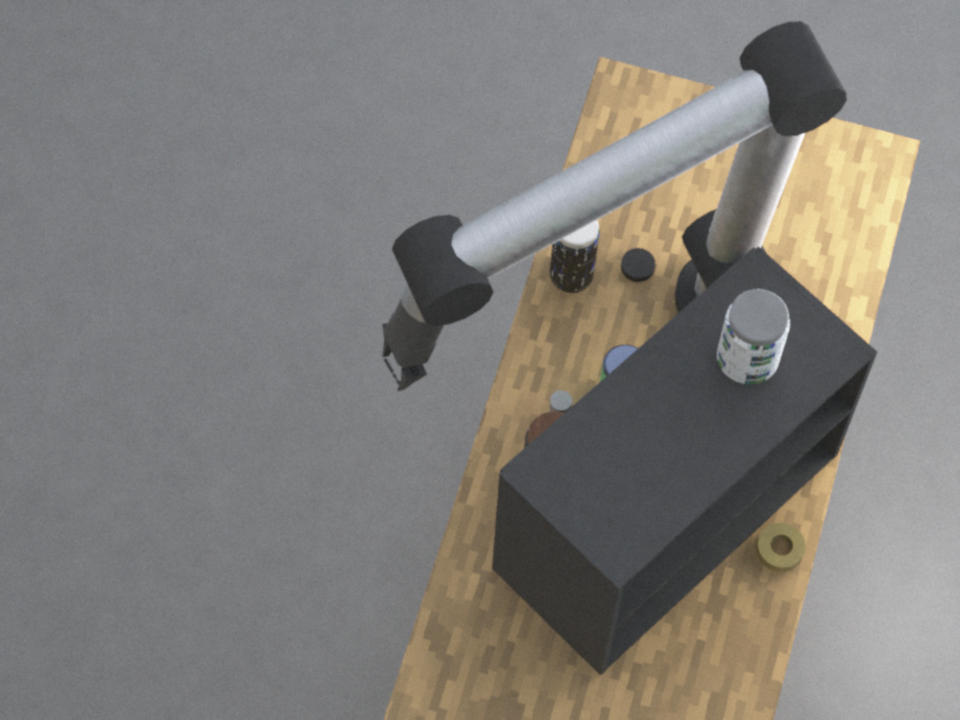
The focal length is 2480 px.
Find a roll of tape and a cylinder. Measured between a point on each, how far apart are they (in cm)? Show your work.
Roll of tape: at (787, 536), depth ≈ 350.4 cm
Cylinder: at (560, 401), depth ≈ 356.9 cm
Difference across the image ≈ 37.1 cm
Depth difference = 356.9 − 350.4 = 6.5 cm
Distance = √(difference across the image² + depth difference²) = √(37.1² + 6.5²) = 37.7 cm
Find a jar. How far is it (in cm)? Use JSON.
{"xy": [575, 259], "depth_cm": 358.3}
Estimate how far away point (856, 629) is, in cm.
417.5
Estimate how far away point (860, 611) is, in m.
4.19
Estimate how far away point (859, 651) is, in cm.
415.8
